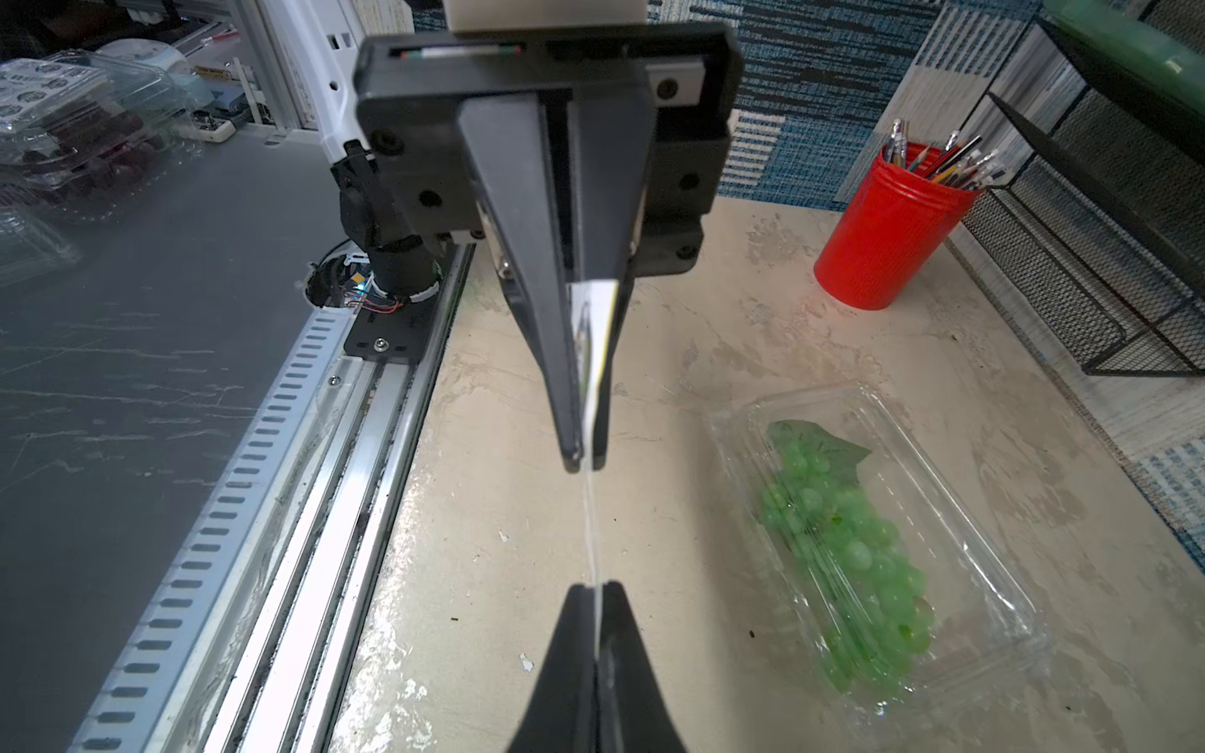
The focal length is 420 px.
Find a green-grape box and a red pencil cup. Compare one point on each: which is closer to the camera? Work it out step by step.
Green-grape box: at (922, 625), depth ≈ 28.3 cm
Red pencil cup: at (901, 215), depth ≈ 46.4 cm
Comparison: 28.3 < 46.4
Closer to the camera: green-grape box
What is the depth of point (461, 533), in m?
0.33
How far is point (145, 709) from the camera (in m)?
0.25
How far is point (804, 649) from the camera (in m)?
0.31
